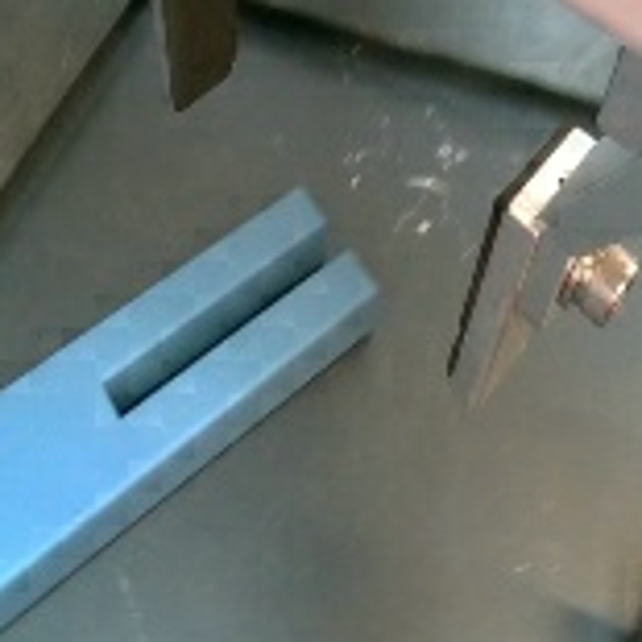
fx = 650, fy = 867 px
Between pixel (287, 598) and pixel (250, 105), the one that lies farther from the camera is pixel (250, 105).
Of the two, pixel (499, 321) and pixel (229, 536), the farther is pixel (229, 536).
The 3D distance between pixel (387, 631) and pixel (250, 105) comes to 15.1cm.
